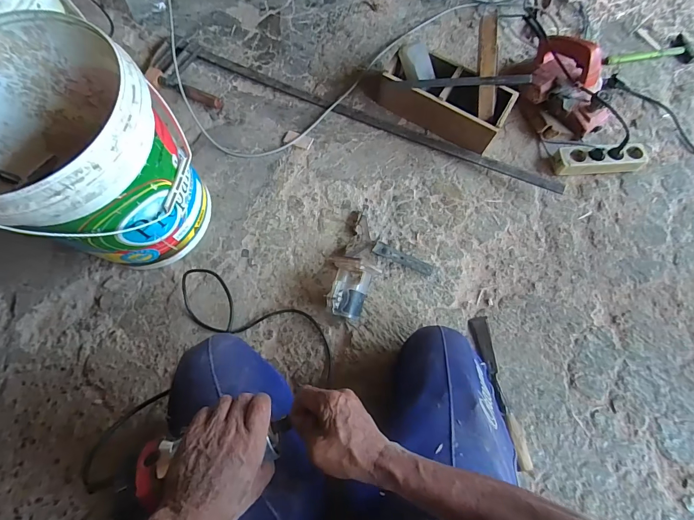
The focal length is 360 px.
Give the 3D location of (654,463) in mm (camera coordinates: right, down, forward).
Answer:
(577, 382, 666)

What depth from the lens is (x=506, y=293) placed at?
780 millimetres

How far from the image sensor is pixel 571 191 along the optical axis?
0.86m

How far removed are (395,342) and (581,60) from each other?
0.77 m

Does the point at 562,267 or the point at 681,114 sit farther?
the point at 681,114

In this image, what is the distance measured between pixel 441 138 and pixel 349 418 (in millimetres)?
722

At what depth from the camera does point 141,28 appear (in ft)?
3.29

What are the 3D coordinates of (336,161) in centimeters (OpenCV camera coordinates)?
(-2.5, -23.9, 86.3)

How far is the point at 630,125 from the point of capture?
0.91 metres

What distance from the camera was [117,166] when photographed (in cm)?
48.3

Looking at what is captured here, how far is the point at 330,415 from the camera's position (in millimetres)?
379

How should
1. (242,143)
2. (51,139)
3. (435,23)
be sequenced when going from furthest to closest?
1. (435,23)
2. (242,143)
3. (51,139)

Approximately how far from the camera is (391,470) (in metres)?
0.35

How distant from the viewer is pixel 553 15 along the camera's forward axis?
102.9 cm

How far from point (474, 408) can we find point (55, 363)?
0.79 metres

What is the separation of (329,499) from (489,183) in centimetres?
73.5

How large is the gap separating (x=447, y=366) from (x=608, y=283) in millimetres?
475

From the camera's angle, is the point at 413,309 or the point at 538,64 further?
the point at 538,64

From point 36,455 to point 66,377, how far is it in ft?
0.46

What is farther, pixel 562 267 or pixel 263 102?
pixel 263 102

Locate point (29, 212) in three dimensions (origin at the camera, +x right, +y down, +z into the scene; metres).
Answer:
(-0.405, -0.060, 0.454)

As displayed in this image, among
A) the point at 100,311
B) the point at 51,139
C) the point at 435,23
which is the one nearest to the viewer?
the point at 51,139

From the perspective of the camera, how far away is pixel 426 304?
762 millimetres
